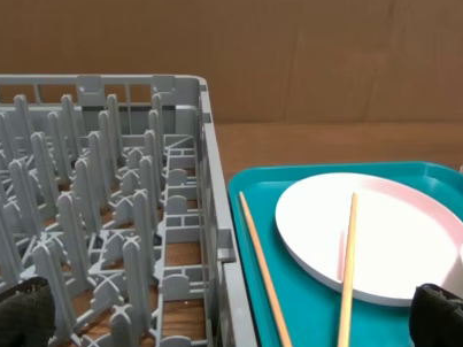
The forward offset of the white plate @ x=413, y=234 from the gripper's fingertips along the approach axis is 23.3 centimetres.
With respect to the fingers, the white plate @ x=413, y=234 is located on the right.
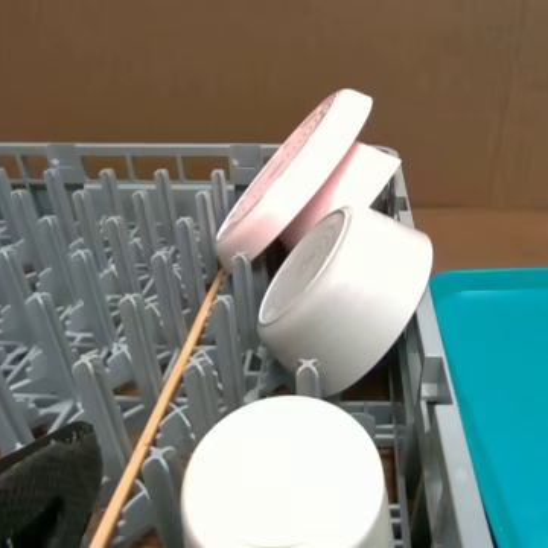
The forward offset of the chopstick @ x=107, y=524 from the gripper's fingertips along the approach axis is 8.0 centimetres.
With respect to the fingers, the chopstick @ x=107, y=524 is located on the left.
